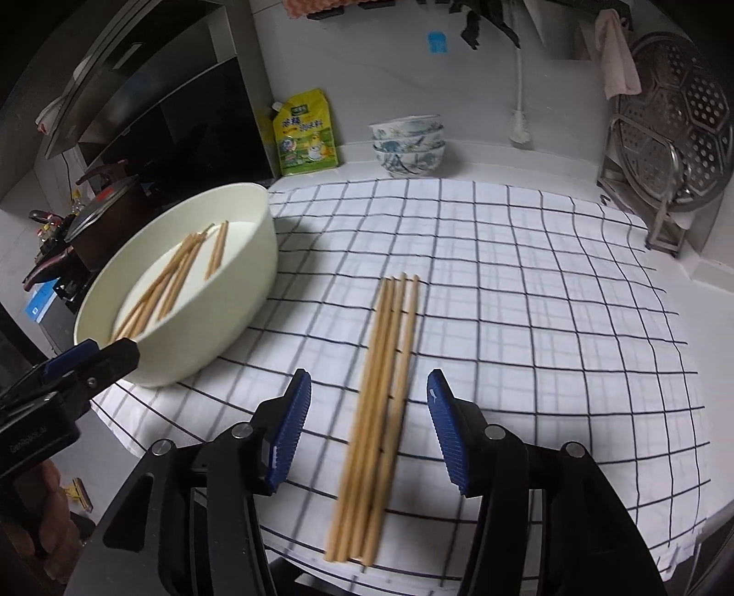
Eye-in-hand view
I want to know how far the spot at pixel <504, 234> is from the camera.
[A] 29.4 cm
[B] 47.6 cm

A

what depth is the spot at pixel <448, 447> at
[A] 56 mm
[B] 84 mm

B

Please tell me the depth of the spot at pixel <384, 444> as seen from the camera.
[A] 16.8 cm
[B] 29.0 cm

A

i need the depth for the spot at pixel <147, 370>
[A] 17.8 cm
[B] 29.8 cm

A

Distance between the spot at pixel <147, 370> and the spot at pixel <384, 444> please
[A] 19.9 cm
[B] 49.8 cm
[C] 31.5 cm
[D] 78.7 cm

A

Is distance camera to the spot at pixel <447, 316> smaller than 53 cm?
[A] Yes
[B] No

A

